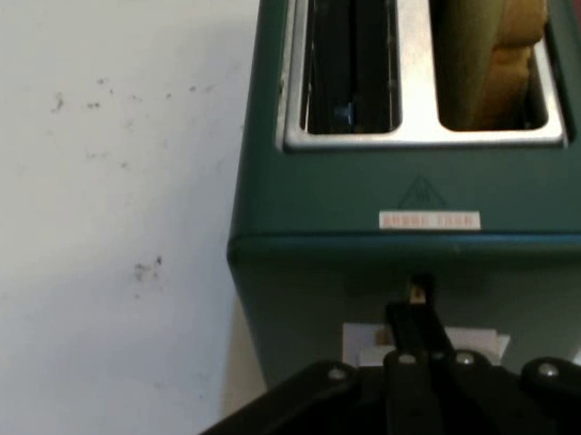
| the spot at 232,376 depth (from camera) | 34.4 cm |
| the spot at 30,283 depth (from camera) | 39.3 cm |
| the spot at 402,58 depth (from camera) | 24.2 cm |
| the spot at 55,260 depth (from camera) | 40.0 cm |
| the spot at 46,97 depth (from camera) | 48.4 cm |
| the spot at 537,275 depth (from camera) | 20.0 cm |
